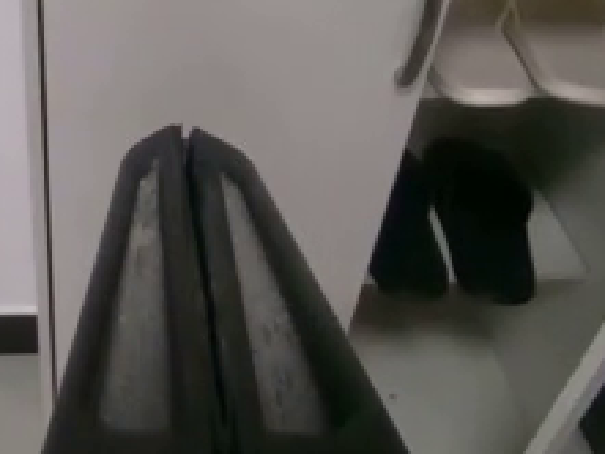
1. Give me the range from the camera to point <444, 138>. Use m. Answer in JSON.
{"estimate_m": 1.125}
2. Does point <324, 250> fall at a range of less than 2 m from the camera? Answer in JSON.
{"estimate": true}
3. Is it point <565, 209> or point <442, 343> that's farther from the camera? Answer in JSON.
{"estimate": "point <442, 343>"}
4. What's the depth to point <75, 201>? Use m. Answer in JSON.
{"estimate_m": 0.674}
5. Point <513, 299> nearer to the lens than point <294, 165>? Answer in JSON.
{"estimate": false}
